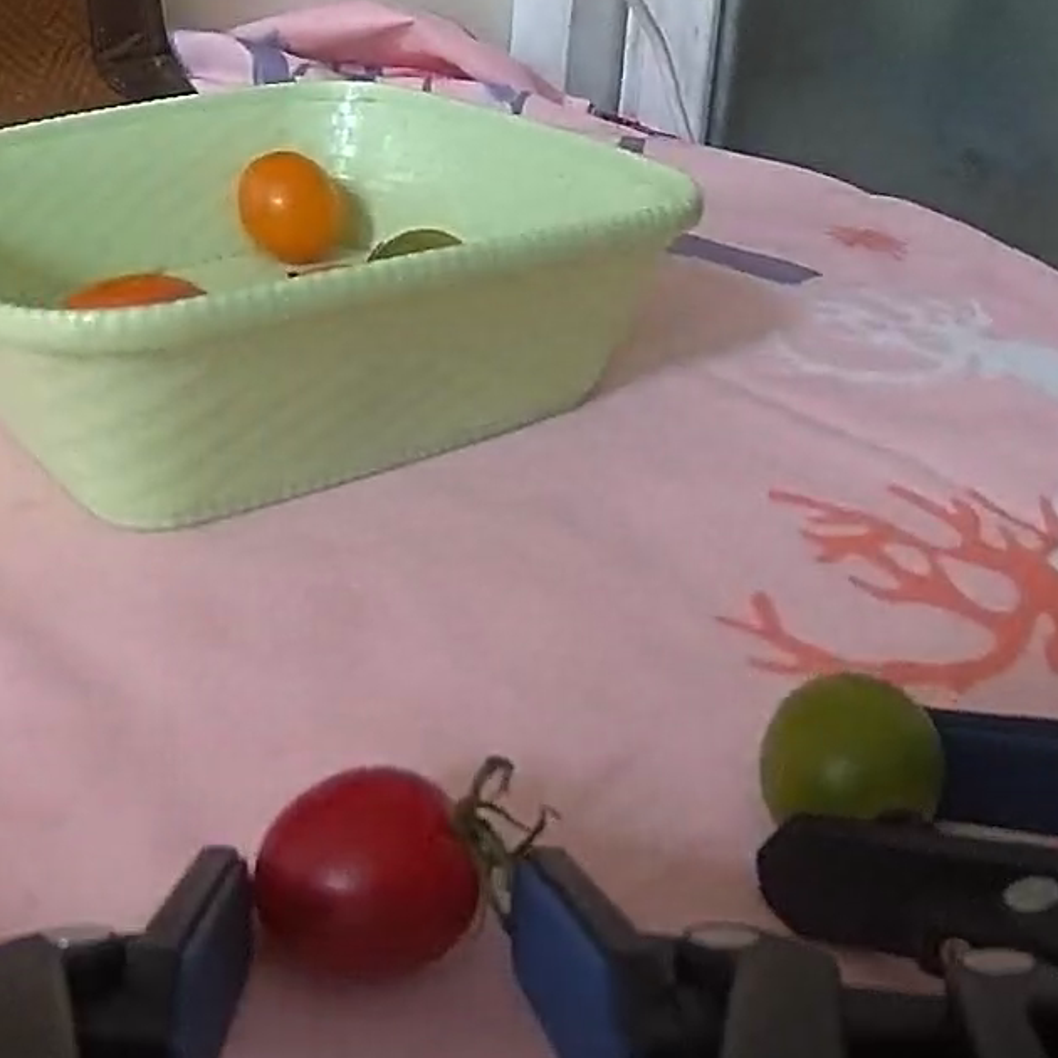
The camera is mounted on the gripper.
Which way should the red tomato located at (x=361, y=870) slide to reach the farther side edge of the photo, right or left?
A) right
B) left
A
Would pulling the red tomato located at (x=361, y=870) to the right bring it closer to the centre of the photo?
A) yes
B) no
A
